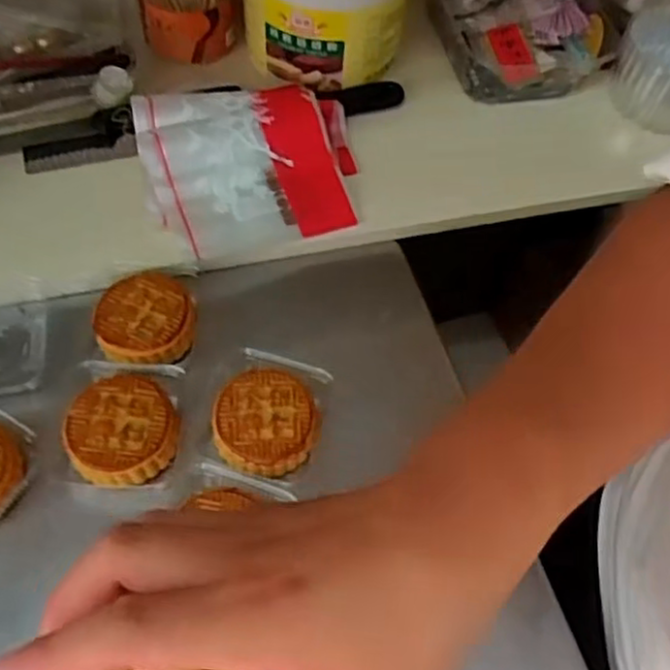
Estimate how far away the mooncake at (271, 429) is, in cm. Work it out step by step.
Edges: (265, 366), (265, 478)
Actual size: about 7.4 cm
Size in the image = 478 - 366 = 112 px
Focal length: about 700 px
Depth = focal length * actual size / size in the image = 700 * 7.4 / 112 = 46.2 cm
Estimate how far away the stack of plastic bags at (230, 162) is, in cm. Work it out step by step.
Edges: (141, 166), (355, 166)
Actual size: about 17.1 cm
Size in the image = 355 - 141 = 214 px
Depth = focal length * actual size / size in the image = 700 * 17.1 / 214 = 55.9 cm
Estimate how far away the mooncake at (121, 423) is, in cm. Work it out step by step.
Edges: (61, 430), (180, 430)
Actual size: about 7.6 cm
Size in the image = 180 - 61 = 119 px
Depth = focal length * actual size / size in the image = 700 * 7.6 / 119 = 44.7 cm
